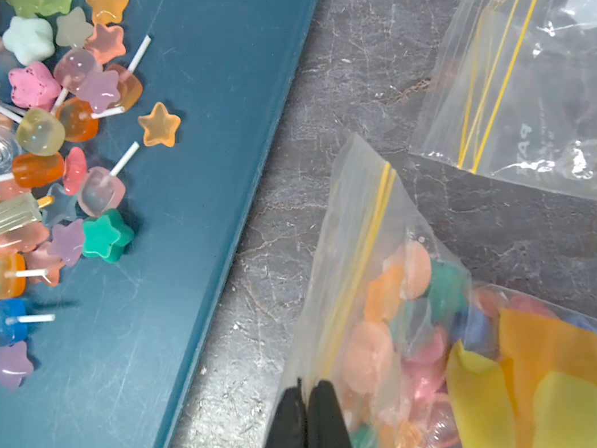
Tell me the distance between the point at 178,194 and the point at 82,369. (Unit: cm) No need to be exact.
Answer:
approx. 10 centimetres
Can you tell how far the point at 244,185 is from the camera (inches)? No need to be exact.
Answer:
approx. 8 inches
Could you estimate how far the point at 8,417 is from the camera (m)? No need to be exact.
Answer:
approx. 0.20 metres
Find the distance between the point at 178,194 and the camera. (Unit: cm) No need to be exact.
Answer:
approx. 20 centimetres
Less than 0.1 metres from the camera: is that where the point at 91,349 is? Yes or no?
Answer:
no
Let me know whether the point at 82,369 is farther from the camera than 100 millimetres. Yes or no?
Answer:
yes
